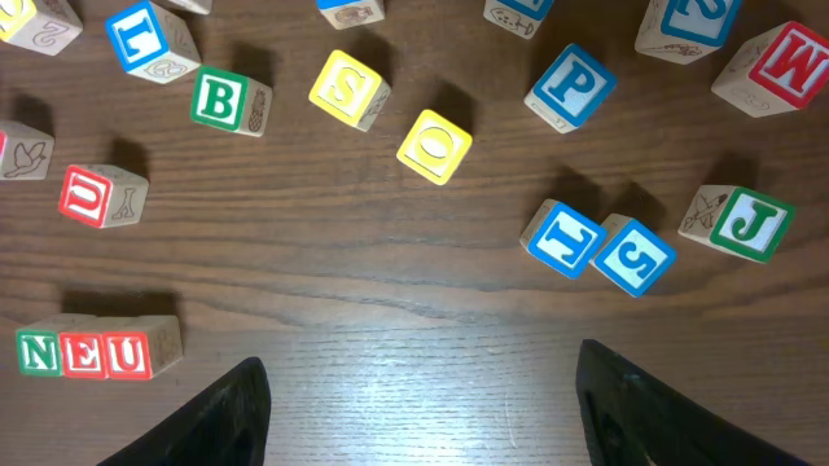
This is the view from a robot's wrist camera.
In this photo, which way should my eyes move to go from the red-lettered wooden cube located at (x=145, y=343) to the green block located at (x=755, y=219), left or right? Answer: right
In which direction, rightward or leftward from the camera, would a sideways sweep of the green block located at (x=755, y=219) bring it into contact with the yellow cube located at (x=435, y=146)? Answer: leftward
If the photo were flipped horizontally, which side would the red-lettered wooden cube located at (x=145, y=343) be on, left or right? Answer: right
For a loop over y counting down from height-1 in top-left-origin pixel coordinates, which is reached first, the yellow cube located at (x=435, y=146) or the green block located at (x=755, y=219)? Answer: the green block
